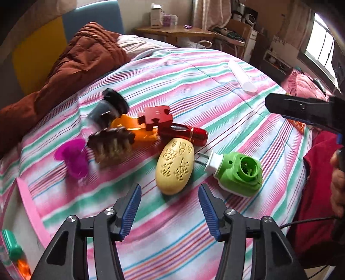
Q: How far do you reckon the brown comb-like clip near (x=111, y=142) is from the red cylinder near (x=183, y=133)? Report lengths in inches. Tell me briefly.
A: ~3.7 inches
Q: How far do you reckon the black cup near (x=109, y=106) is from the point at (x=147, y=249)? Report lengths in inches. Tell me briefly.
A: ~7.7 inches
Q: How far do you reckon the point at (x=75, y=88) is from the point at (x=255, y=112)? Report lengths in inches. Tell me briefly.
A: ~17.4 inches
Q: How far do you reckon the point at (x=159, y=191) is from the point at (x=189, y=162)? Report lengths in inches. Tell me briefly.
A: ~2.0 inches
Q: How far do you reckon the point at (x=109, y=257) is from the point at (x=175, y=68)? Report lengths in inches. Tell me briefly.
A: ~15.4 inches
